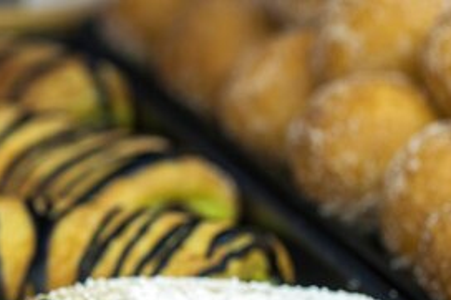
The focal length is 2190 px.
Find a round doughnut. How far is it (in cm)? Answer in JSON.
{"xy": [354, 140], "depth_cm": 90.2}
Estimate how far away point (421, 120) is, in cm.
89.4
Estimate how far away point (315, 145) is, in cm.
91.6
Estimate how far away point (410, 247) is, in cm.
86.4
